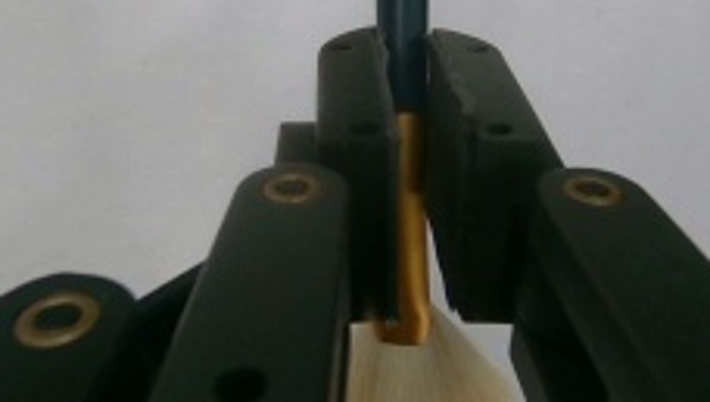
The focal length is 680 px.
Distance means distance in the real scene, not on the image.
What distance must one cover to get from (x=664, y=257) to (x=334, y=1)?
0.14m

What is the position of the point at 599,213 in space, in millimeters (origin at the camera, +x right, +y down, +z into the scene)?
(27, 1, 74)

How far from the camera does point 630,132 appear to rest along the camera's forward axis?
7.33 inches

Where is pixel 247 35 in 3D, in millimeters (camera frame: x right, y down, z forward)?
(-29, -44, 179)

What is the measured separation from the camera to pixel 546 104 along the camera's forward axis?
0.18 meters

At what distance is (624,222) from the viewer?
0.07m

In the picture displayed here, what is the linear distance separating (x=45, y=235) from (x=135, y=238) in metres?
0.02

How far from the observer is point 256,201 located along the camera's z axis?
3.03 inches

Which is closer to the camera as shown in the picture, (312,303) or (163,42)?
(312,303)

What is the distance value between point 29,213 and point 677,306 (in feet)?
0.48

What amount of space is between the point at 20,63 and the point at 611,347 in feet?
0.53

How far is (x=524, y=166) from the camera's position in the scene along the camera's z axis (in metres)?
0.08

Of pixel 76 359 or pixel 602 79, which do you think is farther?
pixel 602 79

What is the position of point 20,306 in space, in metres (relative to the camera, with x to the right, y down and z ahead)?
(-0.032, 0.010, 0.065)

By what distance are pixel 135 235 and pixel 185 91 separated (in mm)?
39

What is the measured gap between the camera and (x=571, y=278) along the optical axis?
0.07 m

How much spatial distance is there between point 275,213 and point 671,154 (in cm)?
14.8

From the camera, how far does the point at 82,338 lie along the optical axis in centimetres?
6.2

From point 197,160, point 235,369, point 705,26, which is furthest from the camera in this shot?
point 705,26

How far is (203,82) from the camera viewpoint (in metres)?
0.17

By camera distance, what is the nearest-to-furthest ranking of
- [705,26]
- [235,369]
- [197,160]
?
[235,369], [197,160], [705,26]

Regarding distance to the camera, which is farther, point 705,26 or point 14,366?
point 705,26

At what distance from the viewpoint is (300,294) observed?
0.210 feet
